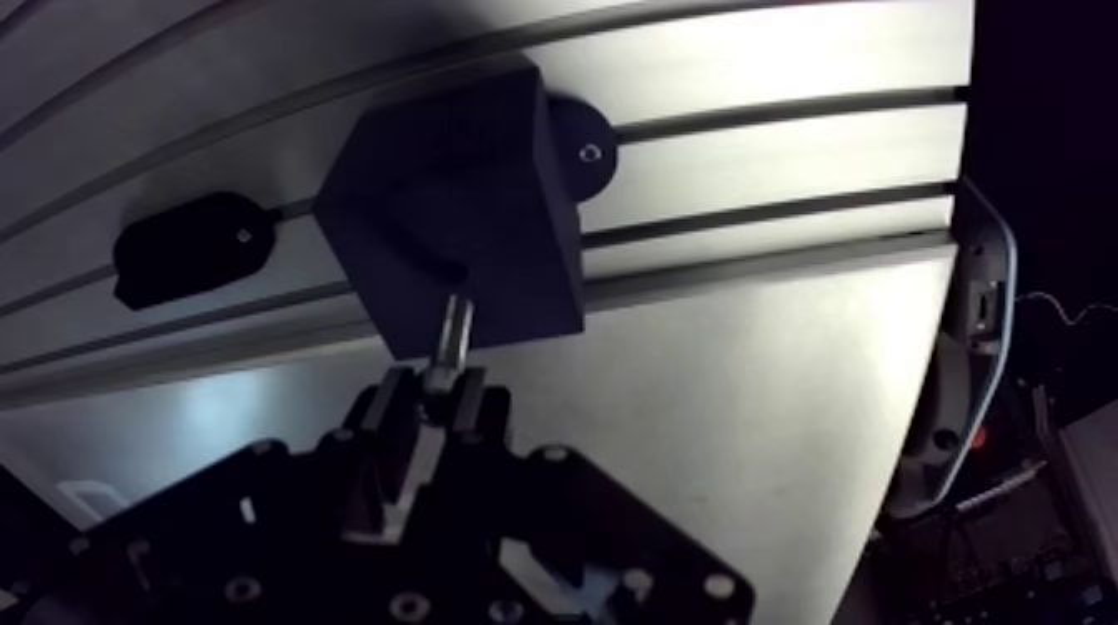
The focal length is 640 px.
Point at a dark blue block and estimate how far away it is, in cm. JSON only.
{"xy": [445, 206], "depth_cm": 19.2}
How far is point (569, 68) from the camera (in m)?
0.23
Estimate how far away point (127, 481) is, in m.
0.45
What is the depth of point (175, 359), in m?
0.35
